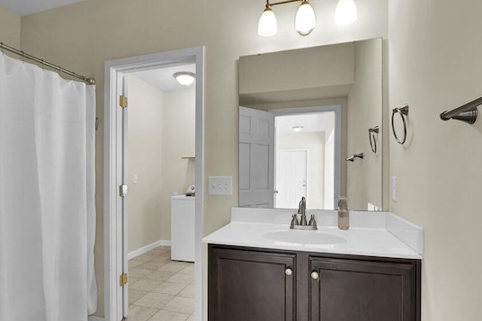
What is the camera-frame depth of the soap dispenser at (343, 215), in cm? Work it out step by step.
Opposite edges: (343, 197), (343, 230)
Actual size across the line of sight ~ 18.8 cm
Size in the image = 230 - 197 = 33 px
Focal length ~ 300 px
Distance from the camera = focal length * actual size / size in the image = 300 * 18.8 / 33 = 170.9 cm
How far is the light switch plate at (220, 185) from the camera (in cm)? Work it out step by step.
Opposite edges: (208, 185), (232, 185)
Actual size across the line of sight ~ 16.4 cm
Size in the image = 232 - 208 = 24 px
Distance from the camera = focal length * actual size / size in the image = 300 * 16.4 / 24 = 205.0 cm
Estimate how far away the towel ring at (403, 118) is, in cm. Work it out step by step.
Opposite edges: (403, 105), (400, 144)
Actual size across the line of sight ~ 18.8 cm
Size in the image = sqrt((403 - 400)**2 + (144 - 105)**2) = 39 px
Distance from the camera = focal length * actual size / size in the image = 300 * 18.8 / 39 = 144.6 cm
